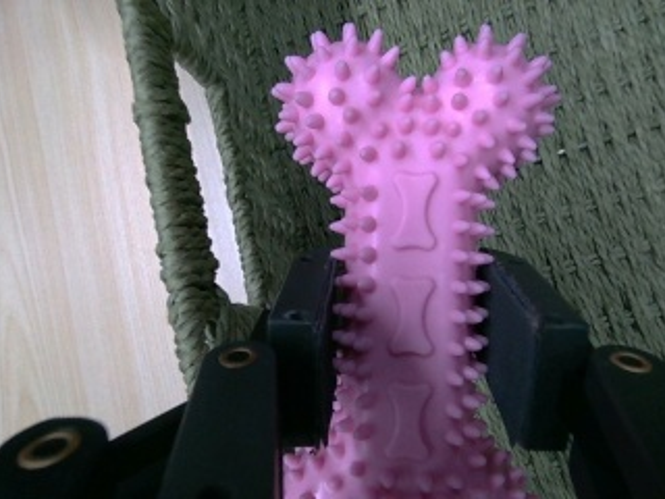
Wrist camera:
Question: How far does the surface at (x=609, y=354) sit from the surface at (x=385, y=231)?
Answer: around 3.9 cm

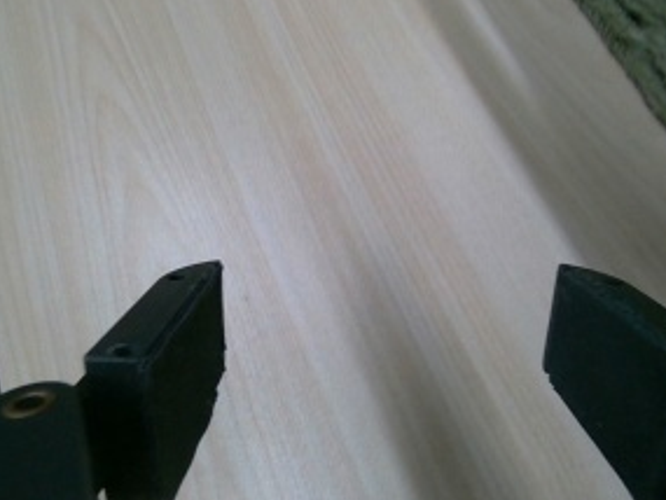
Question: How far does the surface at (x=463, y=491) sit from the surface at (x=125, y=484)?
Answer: around 10.1 cm

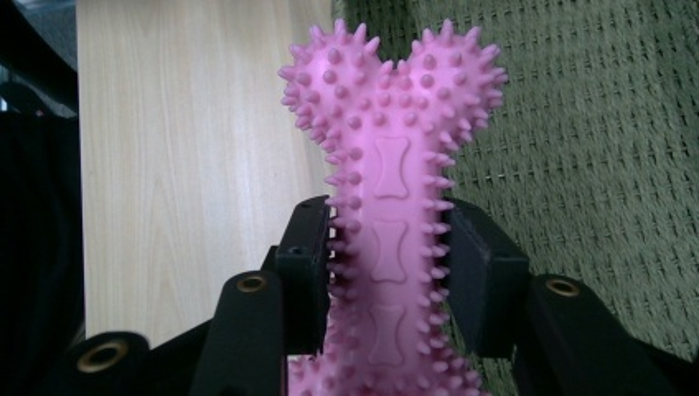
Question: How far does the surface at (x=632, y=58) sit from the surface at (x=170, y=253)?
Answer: around 38.6 cm

